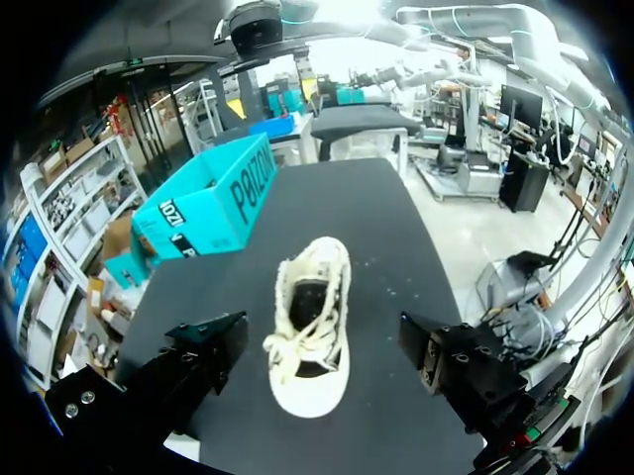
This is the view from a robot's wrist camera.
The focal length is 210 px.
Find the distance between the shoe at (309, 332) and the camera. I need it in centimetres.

20.0 cm

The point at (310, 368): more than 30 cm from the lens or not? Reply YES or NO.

NO

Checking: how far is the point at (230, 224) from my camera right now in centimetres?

38.4 cm

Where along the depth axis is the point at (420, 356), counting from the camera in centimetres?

7.9 cm

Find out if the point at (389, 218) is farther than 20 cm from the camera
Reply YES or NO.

YES

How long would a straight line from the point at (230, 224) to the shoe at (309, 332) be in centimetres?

28.2 cm

